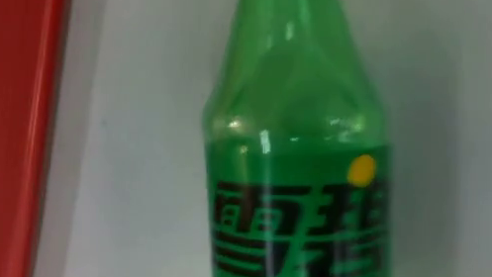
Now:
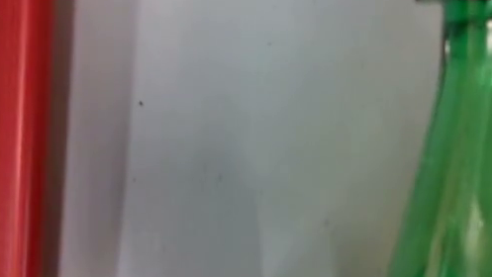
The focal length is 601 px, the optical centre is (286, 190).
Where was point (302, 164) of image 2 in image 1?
[199, 29]
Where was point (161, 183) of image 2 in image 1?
[126, 34]
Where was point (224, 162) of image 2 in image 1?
[159, 25]
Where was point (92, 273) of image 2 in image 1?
[86, 81]
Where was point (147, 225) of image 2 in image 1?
[117, 56]
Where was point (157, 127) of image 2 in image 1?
[125, 3]
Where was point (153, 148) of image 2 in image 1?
[123, 15]
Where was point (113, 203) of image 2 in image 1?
[99, 43]
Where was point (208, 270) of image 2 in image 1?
[148, 83]
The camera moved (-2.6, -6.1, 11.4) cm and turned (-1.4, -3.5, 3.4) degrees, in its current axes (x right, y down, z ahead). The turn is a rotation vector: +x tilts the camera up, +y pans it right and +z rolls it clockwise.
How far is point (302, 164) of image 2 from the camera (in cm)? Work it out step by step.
Same point in image 1: (199, 29)
Lens distortion: small
With the camera's turn undone = (199, 29) rotated by (1.4, 3.5, -3.4) degrees = (226, 19)
Parallax in y = 19 - 164 = -145 px
Pixels from centre = 19 - 190 = -171 px
Depth = (focal length × move down - pixels from centre × move ahead) / parallax = (601 × (-6.1) - (-171) × 11.4) / (-145) = (-3666.1 - (-1949.4)) / (-145) = -1716.7 / (-145) = 11.8 cm
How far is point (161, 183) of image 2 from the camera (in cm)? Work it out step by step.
Same point in image 1: (126, 34)
Lens distortion: small
With the camera's turn undone = (126, 34) rotated by (1.4, 3.5, -3.4) degrees = (155, 29)
Parallax in y = 29 - 183 = -154 px
Pixels from centre = 29 - 190 = -161 px
Depth = (focal length × move down - pixels from centre × move ahead) / parallax = (601 × (-6.1) - (-161) × 11.4) / (-154) = (-3666.1 - (-1835.4)) / (-154) = -1830.7 / (-154) = 11.9 cm
